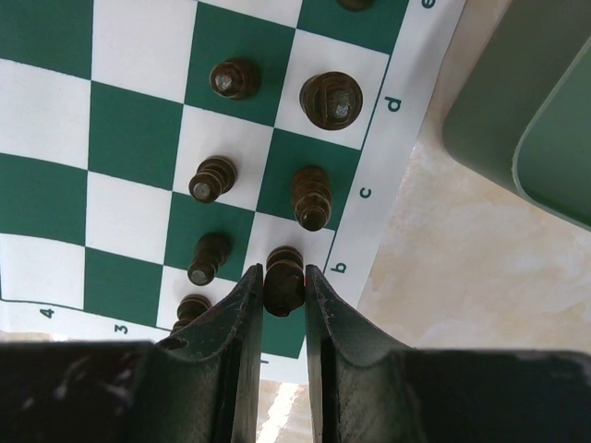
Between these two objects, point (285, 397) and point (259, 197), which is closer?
point (259, 197)

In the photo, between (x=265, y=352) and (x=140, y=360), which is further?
(x=265, y=352)

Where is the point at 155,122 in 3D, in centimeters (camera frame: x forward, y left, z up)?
(14.6, 5.7, 4.2)

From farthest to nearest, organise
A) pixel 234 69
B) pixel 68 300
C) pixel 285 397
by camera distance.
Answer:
pixel 285 397 → pixel 68 300 → pixel 234 69

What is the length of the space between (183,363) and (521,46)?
0.412ft

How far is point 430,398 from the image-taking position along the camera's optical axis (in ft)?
0.102

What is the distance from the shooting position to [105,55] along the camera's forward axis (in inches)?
5.39

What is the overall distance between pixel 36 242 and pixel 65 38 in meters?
0.091

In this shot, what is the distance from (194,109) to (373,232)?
0.092 m

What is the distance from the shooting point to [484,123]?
11.0 cm

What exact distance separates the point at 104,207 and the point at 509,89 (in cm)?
16.0

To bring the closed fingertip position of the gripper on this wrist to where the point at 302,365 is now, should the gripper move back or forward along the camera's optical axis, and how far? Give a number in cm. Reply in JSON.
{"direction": "forward", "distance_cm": 4.1}

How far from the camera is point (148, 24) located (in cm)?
13.3

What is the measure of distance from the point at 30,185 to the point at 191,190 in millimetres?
82

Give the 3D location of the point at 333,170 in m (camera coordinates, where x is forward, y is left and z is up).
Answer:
(0.152, -0.016, 0.023)

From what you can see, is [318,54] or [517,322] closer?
[318,54]

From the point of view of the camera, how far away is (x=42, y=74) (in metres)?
0.139

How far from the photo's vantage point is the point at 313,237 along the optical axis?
163 millimetres

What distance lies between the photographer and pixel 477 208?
158mm

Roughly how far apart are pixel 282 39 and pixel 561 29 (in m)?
0.087

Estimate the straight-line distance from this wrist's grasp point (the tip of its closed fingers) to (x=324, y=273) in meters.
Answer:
0.027

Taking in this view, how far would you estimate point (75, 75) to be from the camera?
14.0 cm

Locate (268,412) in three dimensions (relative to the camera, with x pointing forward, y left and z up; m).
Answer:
(0.205, 0.015, -0.107)

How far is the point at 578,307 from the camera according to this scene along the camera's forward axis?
6.93 inches

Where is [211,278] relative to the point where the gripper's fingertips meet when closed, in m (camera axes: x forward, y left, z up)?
(-0.005, 0.029, -0.001)

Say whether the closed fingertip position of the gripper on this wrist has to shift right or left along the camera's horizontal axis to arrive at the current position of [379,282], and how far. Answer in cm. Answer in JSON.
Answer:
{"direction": "right", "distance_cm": 4.4}

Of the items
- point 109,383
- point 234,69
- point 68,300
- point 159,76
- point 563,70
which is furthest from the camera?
point 68,300
